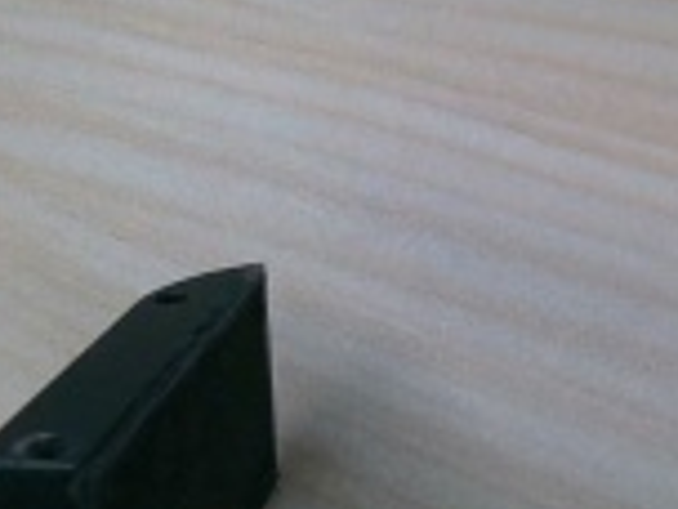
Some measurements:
viewer distance to the surface at (x=118, y=140): 13.2 centimetres.
the surface at (x=314, y=78) distance to camera: 13.2 centimetres.
the surface at (x=95, y=95) camera distance: 13.6 centimetres.
viewer distance to the surface at (x=287, y=471): 10.5 centimetres.
camera-to-surface at (x=194, y=301) distance: 8.4 centimetres.
depth of the surface at (x=479, y=131): 12.3 centimetres.
